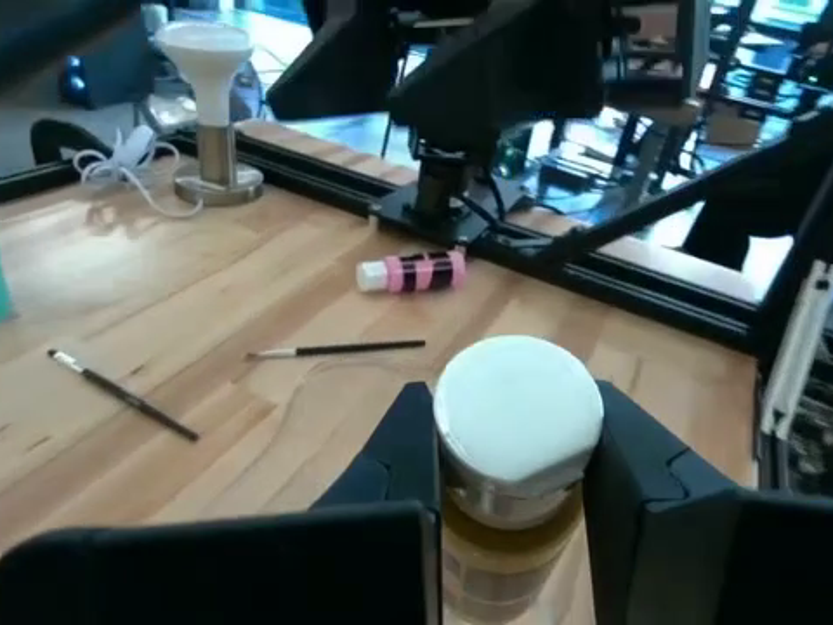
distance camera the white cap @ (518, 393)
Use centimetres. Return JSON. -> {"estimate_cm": 9.1}
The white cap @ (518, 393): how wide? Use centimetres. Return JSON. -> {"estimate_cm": 2.6}
